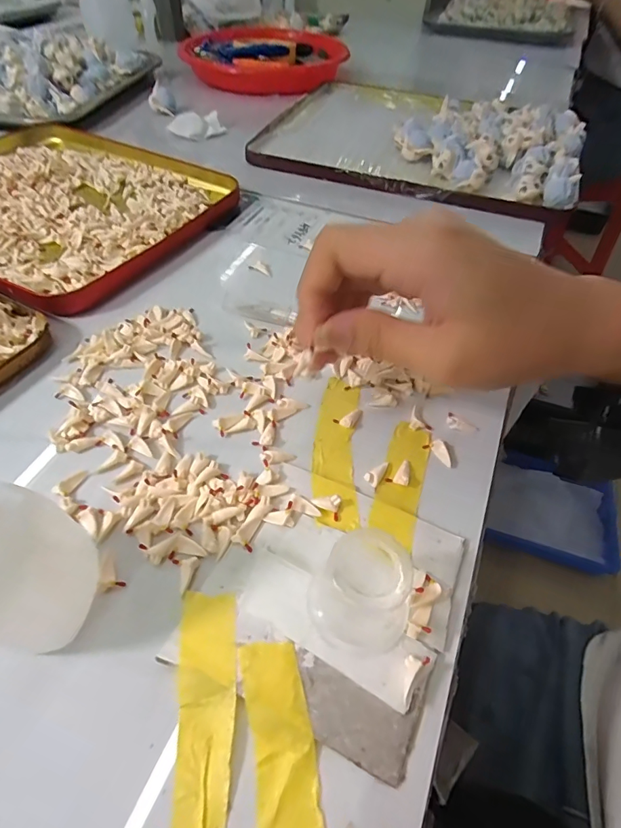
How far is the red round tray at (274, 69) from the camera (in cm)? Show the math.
Edges: (179, 56), (349, 56)
Actual size ≈ 23.7 cm
Apparent size = 349 − 179 = 170 px
Focal length ≈ 450 px
Depth = focal length × actual size / apparent size = 450 × 23.7 / 170 = 62.7 cm
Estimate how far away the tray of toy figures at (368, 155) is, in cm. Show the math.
Edges: (249, 142), (574, 209)
Actual size ≈ 34.1 cm
Apparent size = √((574 − 249)² + (209 − 142)²) = 332 px
Depth = focal length × actual size / apparent size = 450 × 34.1 / 332 = 46.2 cm
